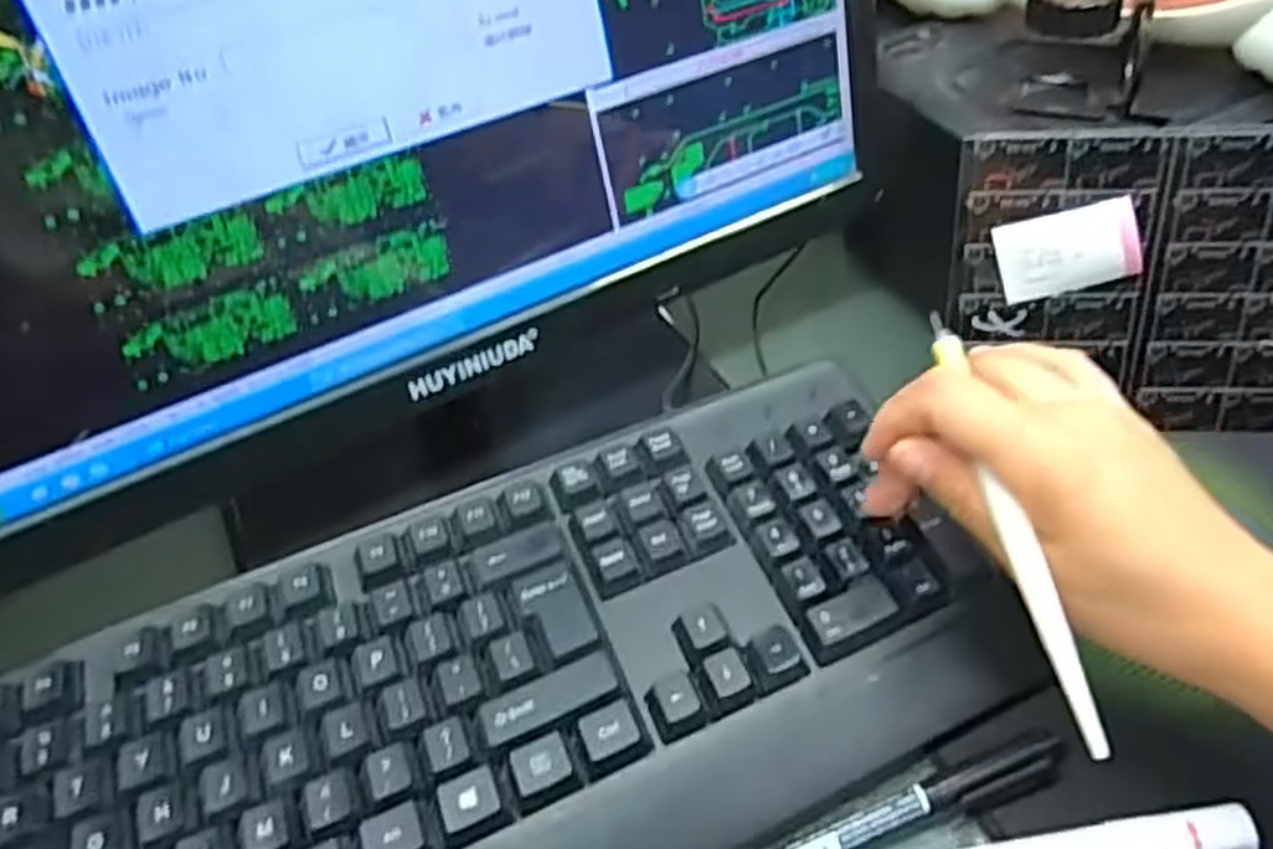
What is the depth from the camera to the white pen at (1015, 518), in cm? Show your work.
Opposite edges: (931, 316), (1104, 762)
Actual size parallel to the image plane ~ 14.7 cm
Size in pixels = sqrt((1104 - 931)**2 + (762 - 316)**2) = 478 px
Focal length ~ 960 px
Distance from the camera = focal length * actual size / size in pixels = 960 * 14.7 / 478 = 29.5 cm
